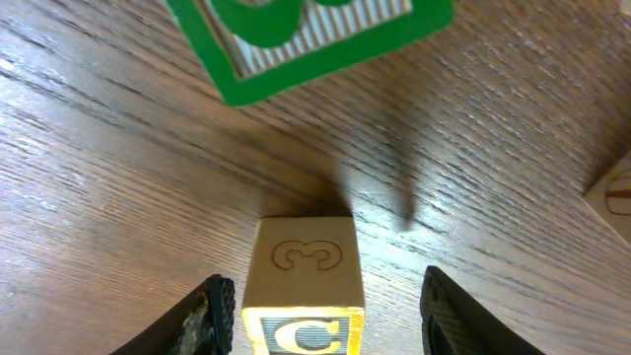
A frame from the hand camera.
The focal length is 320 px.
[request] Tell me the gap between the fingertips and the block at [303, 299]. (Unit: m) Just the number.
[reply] 0.022
